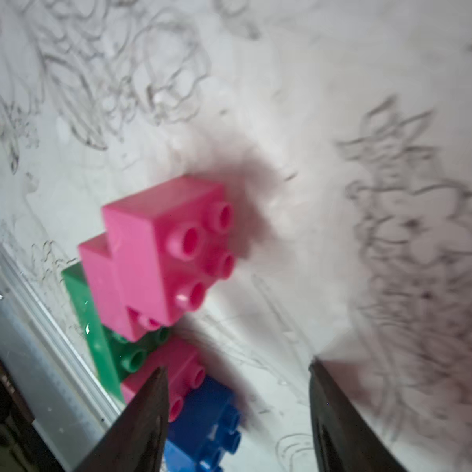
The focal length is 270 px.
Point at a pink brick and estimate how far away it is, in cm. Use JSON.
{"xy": [170, 225], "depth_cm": 6.7}
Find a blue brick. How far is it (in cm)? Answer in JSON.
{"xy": [203, 435], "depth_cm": 11.0}
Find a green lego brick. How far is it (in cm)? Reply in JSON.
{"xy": [120, 356], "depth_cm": 11.0}
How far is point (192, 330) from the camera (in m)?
0.127
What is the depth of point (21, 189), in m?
0.171
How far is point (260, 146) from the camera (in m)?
0.075
